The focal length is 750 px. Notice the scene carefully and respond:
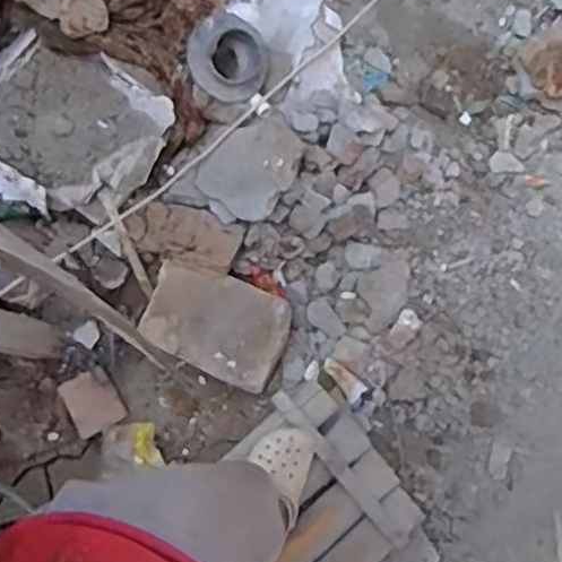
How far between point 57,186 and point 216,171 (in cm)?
34.6

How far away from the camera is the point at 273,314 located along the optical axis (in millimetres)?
1611

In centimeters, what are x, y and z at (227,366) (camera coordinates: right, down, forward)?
(-11.7, 18.9, 165.1)

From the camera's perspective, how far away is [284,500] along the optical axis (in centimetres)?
137.8

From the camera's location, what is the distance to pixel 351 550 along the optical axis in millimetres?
1432

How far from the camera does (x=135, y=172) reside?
1.632 meters

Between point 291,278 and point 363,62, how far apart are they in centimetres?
60.1

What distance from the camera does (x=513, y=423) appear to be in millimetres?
1649

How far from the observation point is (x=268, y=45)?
1695 millimetres

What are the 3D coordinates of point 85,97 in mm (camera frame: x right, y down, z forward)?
(-423, -397, 1607)

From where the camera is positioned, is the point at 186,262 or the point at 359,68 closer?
the point at 186,262

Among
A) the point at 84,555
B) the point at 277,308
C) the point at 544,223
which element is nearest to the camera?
the point at 84,555

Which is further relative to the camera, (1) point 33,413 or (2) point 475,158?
(2) point 475,158

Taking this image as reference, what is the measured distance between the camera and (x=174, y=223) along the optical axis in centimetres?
167.8

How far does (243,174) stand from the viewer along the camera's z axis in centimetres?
163.9

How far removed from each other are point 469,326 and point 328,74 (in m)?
0.673

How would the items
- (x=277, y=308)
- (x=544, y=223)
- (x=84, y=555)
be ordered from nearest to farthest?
(x=84, y=555) → (x=277, y=308) → (x=544, y=223)

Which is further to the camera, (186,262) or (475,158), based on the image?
(475,158)

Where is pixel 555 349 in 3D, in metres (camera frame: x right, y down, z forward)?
(0.626, 0.157, 1.700)

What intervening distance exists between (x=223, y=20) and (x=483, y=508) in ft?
3.882

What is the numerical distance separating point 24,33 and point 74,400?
836mm

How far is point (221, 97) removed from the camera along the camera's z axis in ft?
5.452

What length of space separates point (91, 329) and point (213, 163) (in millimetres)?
487
